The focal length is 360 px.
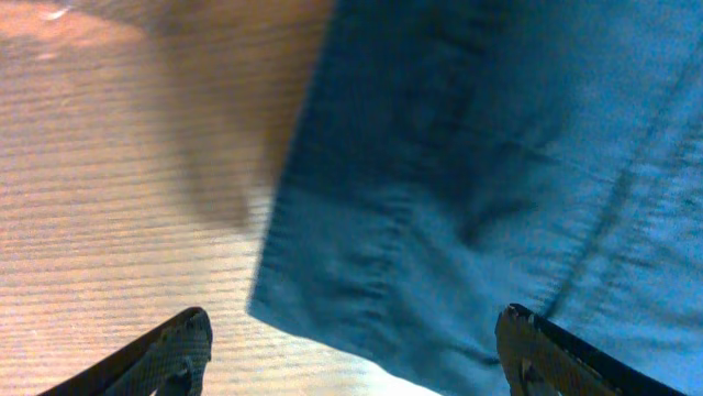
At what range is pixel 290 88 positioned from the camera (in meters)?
0.108

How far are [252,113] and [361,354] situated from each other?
0.097m

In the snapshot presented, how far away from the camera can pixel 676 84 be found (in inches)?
4.06

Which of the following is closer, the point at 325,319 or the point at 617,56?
the point at 617,56

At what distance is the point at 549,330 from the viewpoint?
2.97 inches

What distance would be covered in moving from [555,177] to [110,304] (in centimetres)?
16.8

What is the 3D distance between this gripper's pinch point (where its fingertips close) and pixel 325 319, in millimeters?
40

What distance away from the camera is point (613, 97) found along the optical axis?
0.345 ft

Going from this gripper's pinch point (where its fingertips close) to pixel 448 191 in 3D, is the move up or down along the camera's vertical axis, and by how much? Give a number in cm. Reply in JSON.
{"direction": "up", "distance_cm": 3.6}

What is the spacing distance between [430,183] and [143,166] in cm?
9.5

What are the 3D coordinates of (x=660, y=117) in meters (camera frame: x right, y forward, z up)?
(0.092, 0.106, 0.025)

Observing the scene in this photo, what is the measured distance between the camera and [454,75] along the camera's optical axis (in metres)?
0.105

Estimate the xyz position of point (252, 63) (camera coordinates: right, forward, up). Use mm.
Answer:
(-30, 105, 40)

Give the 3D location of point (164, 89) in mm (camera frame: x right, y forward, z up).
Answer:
(-58, 109, 33)

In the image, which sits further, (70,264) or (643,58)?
(70,264)

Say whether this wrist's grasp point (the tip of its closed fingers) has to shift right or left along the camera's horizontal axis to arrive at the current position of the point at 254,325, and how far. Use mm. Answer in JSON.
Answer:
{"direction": "left", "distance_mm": 38}

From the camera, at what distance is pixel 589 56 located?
0.102 metres

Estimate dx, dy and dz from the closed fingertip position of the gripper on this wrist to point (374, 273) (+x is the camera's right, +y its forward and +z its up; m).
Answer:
(0.008, 0.030, 0.008)

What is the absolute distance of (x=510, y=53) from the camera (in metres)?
0.102

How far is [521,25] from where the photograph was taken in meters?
0.100

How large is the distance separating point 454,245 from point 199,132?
92 mm

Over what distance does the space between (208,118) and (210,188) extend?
2.3 centimetres

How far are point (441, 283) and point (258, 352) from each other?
78 mm

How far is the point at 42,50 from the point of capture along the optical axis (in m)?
0.106
